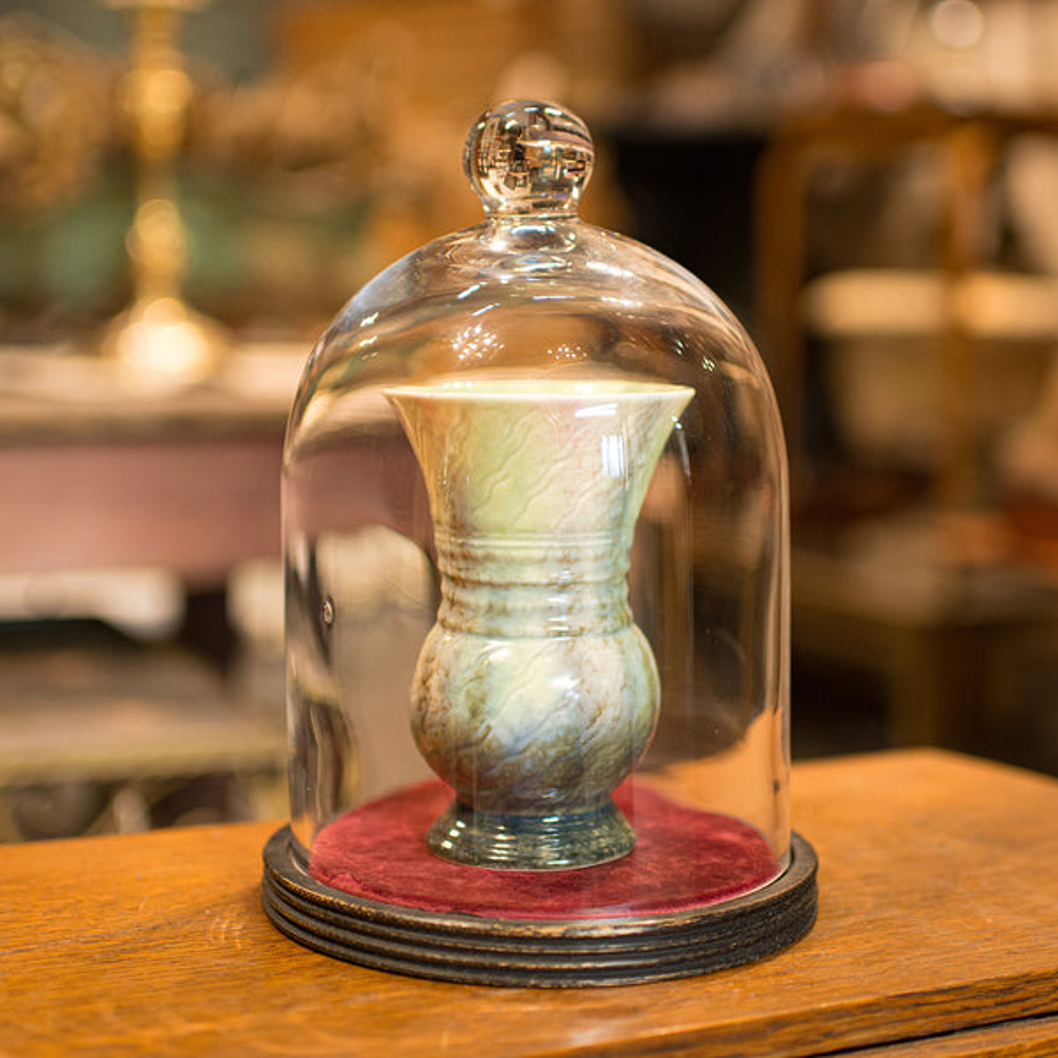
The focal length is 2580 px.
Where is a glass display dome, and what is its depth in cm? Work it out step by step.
Position in the image: (540, 609)
Endpoints: (526, 101), (547, 983)
Size in pixels = √((547 − 526)² + (983 − 101)²) = 882 px
Actual size ≈ 35.5 cm
Distance from the camera = focal length × actual size ÷ size in pixels = 2580 × 35.5 ÷ 882 = 103.8 cm
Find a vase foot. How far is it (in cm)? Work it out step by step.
Position in the image: (531, 838)
Endpoints: (427, 838), (633, 838)
Size in pixels = 633 − 427 = 206 px
Actual size ≈ 8.1 cm
Distance from the camera = focal length × actual size ÷ size in pixels = 2580 × 8.1 ÷ 206 = 101.4 cm
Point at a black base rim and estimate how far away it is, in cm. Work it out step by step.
Position in the image: (536, 938)
Endpoints: (277, 928), (801, 933)
Size in pixels = √((801 − 277)² + (933 − 928)²) = 524 px
Actual size ≈ 19.0 cm
Distance from the camera = focal length × actual size ÷ size in pixels = 2580 × 19.0 ÷ 524 = 93.5 cm
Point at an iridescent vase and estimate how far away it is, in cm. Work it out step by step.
Position in the image: (535, 612)
Endpoints: (528, 870), (538, 383)
Size in pixels = √((538 − 528)² + (870 − 383)²) = 487 px
Actual size ≈ 18.8 cm
Distance from the camera = focal length × actual size ÷ size in pixels = 2580 × 18.8 ÷ 487 = 99.6 cm
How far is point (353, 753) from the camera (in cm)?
109.5
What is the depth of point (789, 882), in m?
0.986
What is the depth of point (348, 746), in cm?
109.0
